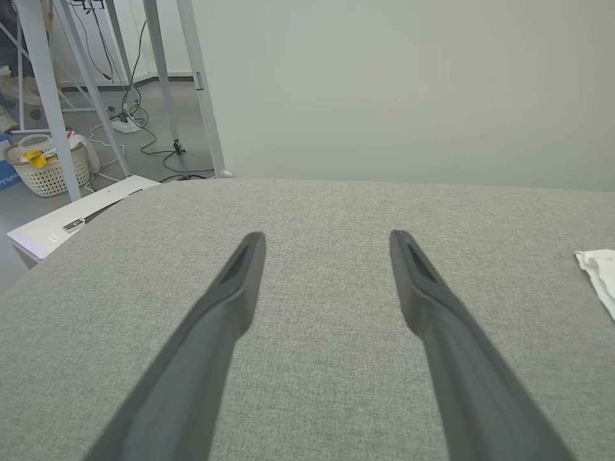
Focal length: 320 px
Depth estimate for the wicker basket at (50, 169), please.
Options: 24.3 inches | 15.0 inches | 9.3 inches | 39.2 inches
Answer:
39.2 inches
Depth of the point at (443, 100) minus depth of the point at (315, 299)?
Options: 3.2 inches | 19.9 inches | 5.9 inches | 10.8 inches
Answer:
10.8 inches
Find the distance between the wicker basket at (50, 169) and the point at (272, 410).
Options: 100.1 inches | 47.1 inches
Answer:
47.1 inches
is the point at (170, 164) nearer to camera compared to the point at (272, 410)
Options: Yes | No
Answer:
No
What's nearer the camera in this picture, the point at (596, 380) or the point at (581, 216)?
Options: the point at (581, 216) | the point at (596, 380)
Answer:
the point at (596, 380)
